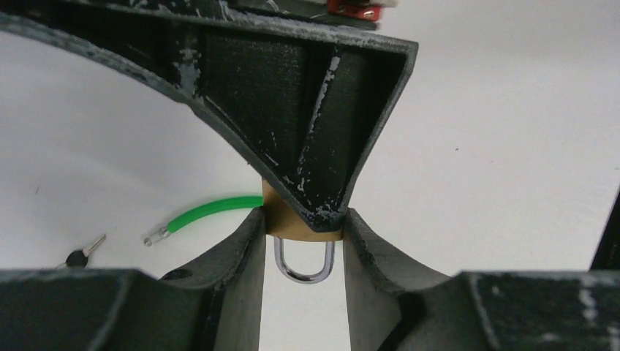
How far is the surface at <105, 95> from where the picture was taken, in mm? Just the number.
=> 334
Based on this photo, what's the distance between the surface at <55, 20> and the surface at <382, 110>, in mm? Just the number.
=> 86
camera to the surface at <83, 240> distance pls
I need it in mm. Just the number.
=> 337
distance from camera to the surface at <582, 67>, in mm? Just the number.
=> 237
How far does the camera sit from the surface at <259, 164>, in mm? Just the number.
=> 103
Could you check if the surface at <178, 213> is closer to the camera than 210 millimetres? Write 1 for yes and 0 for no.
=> 0
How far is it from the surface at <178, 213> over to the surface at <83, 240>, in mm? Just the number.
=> 121
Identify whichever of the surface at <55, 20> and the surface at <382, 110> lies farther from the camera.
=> surface at <382, 110>
